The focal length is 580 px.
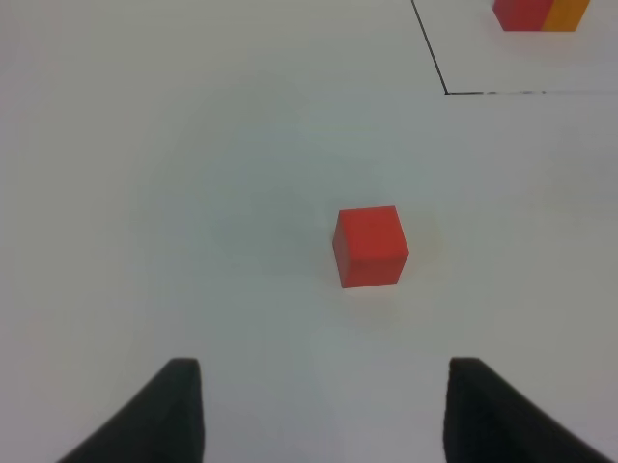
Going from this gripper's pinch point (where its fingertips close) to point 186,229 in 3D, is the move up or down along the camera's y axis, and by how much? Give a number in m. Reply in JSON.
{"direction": "up", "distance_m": 0.035}

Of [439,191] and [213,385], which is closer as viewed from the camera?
[213,385]

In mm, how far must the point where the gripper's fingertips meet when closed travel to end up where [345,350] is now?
263

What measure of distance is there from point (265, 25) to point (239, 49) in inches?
1.82

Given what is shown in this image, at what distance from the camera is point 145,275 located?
409 millimetres

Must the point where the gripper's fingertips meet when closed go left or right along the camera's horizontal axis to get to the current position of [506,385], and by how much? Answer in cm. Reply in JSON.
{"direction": "right", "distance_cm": 3.1}

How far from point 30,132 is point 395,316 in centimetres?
33.2

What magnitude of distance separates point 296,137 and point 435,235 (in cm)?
14.7

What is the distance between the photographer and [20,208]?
43.8cm

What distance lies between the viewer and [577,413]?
1.201 feet

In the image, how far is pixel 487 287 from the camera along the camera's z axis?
0.419 m

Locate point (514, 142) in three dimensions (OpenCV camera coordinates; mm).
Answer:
(173, -81, 511)

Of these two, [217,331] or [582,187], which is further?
[582,187]

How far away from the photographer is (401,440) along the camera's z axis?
350 millimetres

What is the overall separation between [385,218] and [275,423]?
0.150 meters

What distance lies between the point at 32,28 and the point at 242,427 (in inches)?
17.65

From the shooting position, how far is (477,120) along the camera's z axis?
20.69 inches

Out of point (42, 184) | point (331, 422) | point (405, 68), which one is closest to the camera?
point (331, 422)

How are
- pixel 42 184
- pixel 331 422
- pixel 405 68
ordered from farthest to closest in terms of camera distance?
pixel 405 68
pixel 42 184
pixel 331 422

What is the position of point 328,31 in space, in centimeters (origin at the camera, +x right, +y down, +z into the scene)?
(1.5, -20.6, 59.3)

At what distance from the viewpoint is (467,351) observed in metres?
0.388

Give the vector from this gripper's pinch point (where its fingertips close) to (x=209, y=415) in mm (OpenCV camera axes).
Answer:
(-66, 78, 228)

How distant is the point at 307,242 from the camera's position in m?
0.434

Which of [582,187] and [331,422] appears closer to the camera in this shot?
[331,422]

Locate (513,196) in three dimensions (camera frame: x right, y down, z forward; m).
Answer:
(0.160, -0.031, 0.473)

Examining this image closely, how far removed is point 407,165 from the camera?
48.7 cm

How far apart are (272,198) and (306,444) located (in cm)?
19.1
